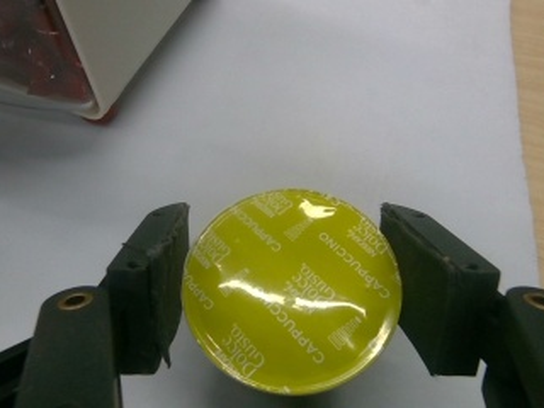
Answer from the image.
<question>checking depth order, the spot at pixel <356, 228> or the spot at pixel <410, 26> nearer the camera?</question>
<answer>It looks like the spot at pixel <356, 228> is nearer.</answer>
<question>Estimate how far from the lens the spot at pixel <500, 67> is. No need to be exact.</question>
<answer>Estimated at 21 cm.</answer>
<question>Is the spot at pixel <106, 252> at less than 6 cm from the camera? Return a boolean.</question>
<answer>False</answer>
<question>Estimate depth: the spot at pixel <206, 102>. No need to be exact.</question>
<answer>18 cm, roughly.</answer>
<question>the spot at pixel <243, 317> vs the spot at pixel <395, 126>, which is further away</question>
<answer>I think the spot at pixel <395, 126>.</answer>
<question>Compute the norm of the vector from the spot at pixel <356, 228> to the spot at pixel <500, 67>. No need to be exact.</question>
<answer>Close to 18 cm.</answer>
